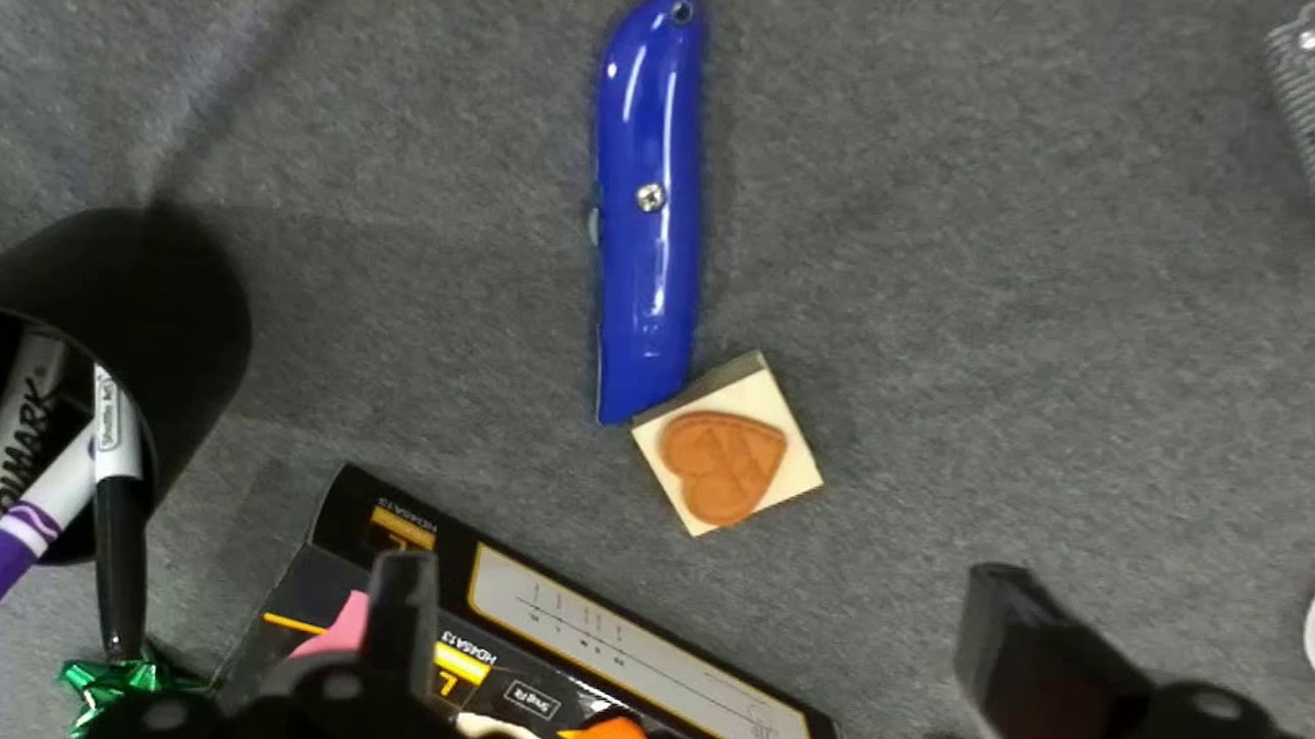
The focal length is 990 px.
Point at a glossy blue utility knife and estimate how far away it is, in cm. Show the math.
Pixel: (652, 62)
Opposite edges: (598, 210), (699, 212)
Apparent span = sqrt((699 - 598)**2 + (212 - 210)**2) = 101 px
Actual span ~ 3.3 cm
Depth = focal length * actual span / apparent span = 990 * 3.3 / 101 = 32.3 cm
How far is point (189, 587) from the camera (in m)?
0.433
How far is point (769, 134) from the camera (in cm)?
31.7
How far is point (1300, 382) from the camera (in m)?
0.345
